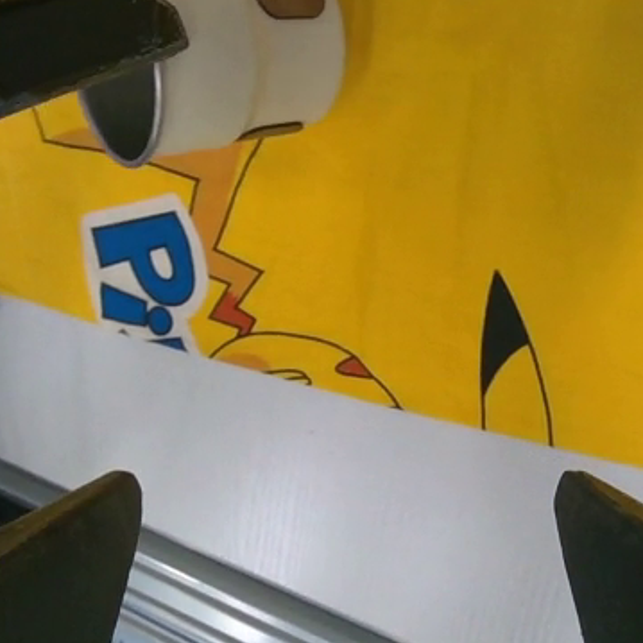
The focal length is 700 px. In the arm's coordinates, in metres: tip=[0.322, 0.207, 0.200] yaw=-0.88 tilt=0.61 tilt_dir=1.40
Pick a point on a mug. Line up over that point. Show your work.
Mug: at (239, 47)
Where the gripper would land: (526, 273)
Gap right in the picture ≈ -0.090 m
Gap up in the picture ≈ 0.086 m
Picture right, in the arm's axes = (cos(yaw), sin(yaw)) = (cos(-0.88), sin(-0.88)) = (0.637, -0.771)
Picture up, in the arm's axes = (-sin(yaw), cos(yaw)) = (0.771, 0.637)
Move = gap right * picture right + gap up * picture up = -0.090 * (0.637, -0.771) + 0.086 * (0.771, 0.637) = (0.009, 0.124) m
New position = tip + move = (0.322, 0.207) + (0.009, 0.124) = (0.331, 0.331) m
Length of the move = sqrt(0.009^2 + 0.124^2) = 0.124 m
Lined up before the move (within 0.02 m)? 0.124 >= 0.02, so no
